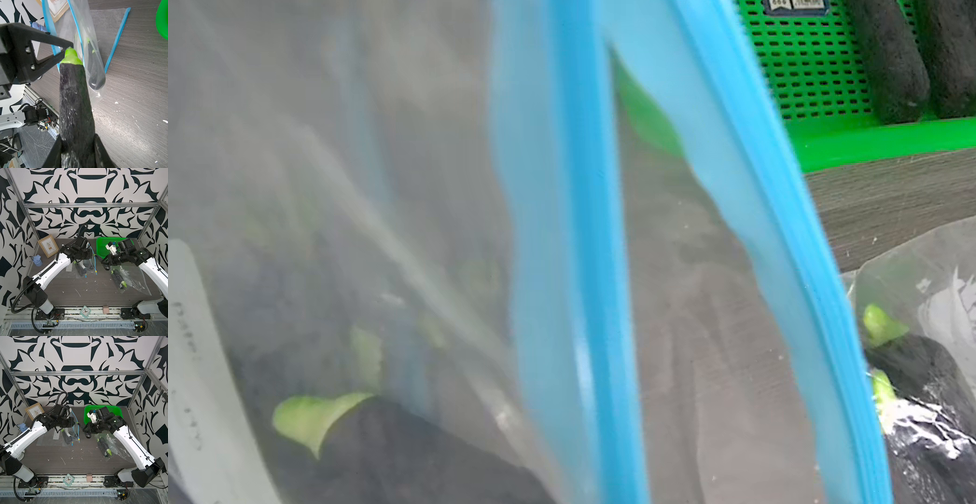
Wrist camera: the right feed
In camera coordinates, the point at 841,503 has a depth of 0.091 metres.
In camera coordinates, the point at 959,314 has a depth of 0.362 metres.
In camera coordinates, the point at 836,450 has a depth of 0.088 metres.
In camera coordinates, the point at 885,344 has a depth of 0.330 metres.
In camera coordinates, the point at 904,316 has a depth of 0.347 metres.
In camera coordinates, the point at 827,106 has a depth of 0.388 metres.
